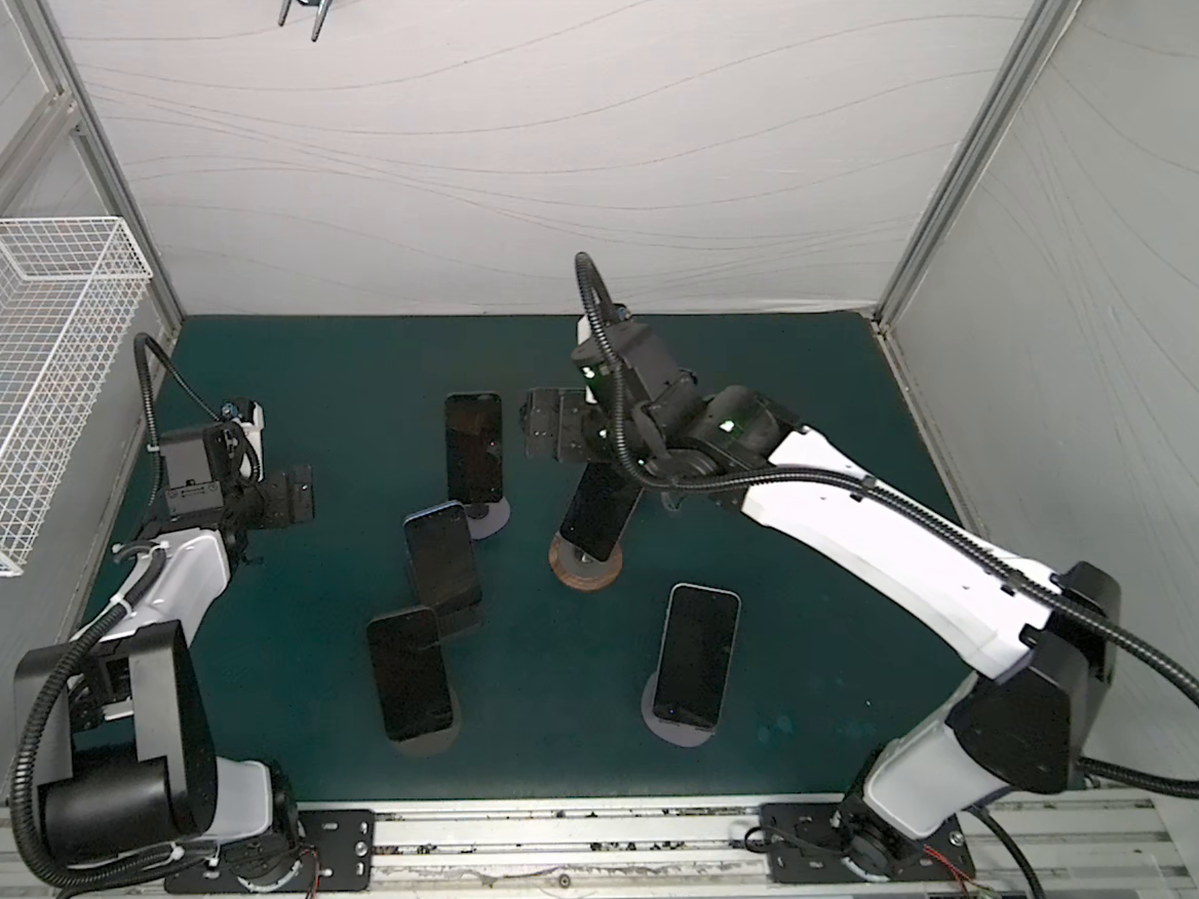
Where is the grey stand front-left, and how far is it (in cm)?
(425, 746), 80.7 cm
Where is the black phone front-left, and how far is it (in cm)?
(405, 651), 75.0 cm
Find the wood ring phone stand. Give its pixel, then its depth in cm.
(577, 570), 95.0 cm
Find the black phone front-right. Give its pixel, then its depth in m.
(689, 671), 0.792 m
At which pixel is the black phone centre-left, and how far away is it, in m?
(440, 549), 0.822 m
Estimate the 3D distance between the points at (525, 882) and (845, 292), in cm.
99.1
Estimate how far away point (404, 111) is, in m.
0.99
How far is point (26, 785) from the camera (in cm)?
39.9
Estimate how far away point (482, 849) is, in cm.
76.6
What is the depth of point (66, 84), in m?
0.93
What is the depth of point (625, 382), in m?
0.56
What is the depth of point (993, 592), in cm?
45.0
